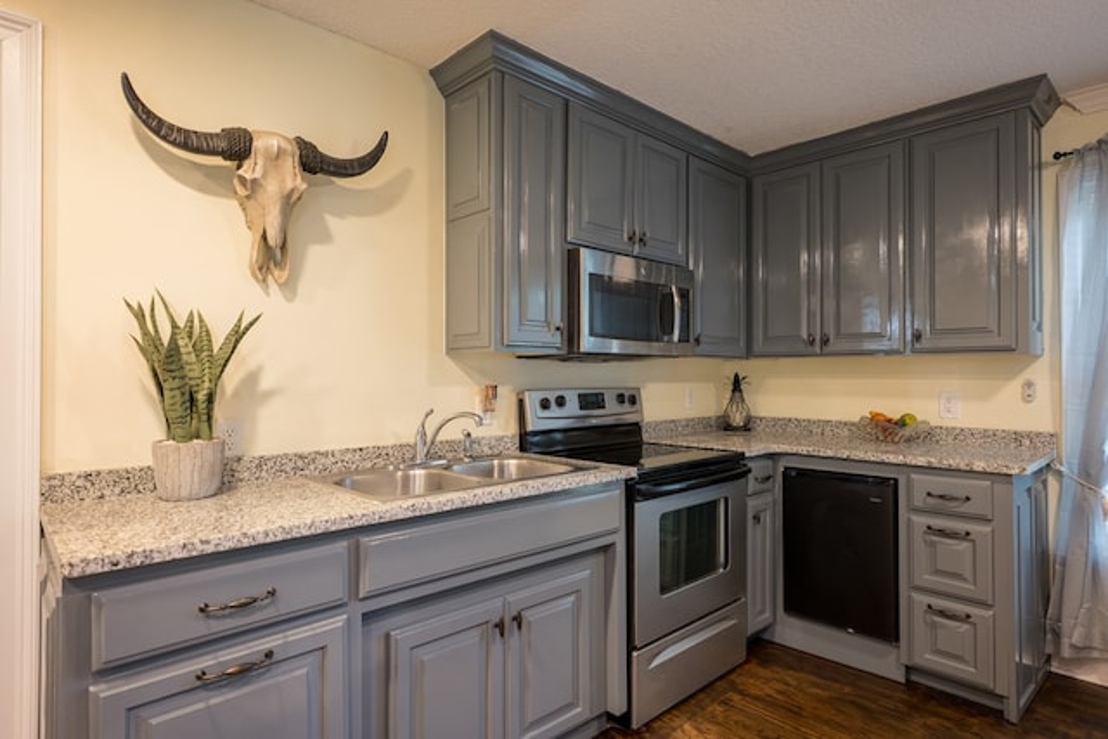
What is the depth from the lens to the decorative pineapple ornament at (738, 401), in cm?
349.6
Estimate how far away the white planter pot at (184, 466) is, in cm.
156.0
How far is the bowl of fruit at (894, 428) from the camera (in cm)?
281.7
